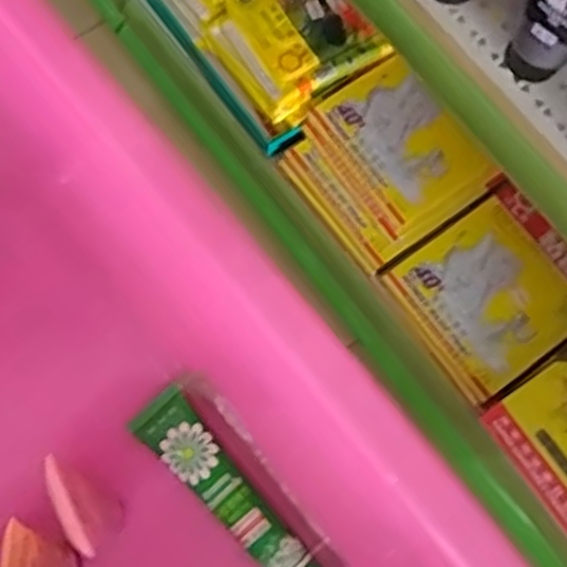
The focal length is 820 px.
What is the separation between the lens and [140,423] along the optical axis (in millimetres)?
549

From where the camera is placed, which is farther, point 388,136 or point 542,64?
point 388,136

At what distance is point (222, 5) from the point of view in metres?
0.956

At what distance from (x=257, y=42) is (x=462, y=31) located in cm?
34.0

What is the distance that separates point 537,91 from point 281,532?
374 millimetres

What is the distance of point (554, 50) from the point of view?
0.580 metres

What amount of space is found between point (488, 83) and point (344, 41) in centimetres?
34.0

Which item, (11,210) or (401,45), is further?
(401,45)

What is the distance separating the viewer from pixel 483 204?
93.0 centimetres

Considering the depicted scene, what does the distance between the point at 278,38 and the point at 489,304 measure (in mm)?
378

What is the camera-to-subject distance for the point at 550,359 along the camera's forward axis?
0.864 meters

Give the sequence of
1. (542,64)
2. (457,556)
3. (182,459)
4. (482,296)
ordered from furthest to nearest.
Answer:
(482,296) > (542,64) > (182,459) > (457,556)

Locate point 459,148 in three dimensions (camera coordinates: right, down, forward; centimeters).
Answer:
(20.4, -15.7, 95.5)

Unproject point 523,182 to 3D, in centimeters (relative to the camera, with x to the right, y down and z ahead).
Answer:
(18.1, -7.7, 62.6)

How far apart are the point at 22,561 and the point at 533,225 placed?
695mm

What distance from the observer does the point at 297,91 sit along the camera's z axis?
91.9 centimetres

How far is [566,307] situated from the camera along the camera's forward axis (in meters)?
0.909

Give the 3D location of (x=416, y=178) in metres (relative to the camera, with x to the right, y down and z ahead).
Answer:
(0.150, -0.118, 0.927)

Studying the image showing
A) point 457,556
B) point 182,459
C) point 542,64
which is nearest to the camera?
point 457,556

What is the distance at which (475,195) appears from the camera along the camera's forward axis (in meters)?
0.936

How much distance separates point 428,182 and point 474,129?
0.946 ft

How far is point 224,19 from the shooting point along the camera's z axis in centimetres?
96.0

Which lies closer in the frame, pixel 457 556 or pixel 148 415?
pixel 457 556
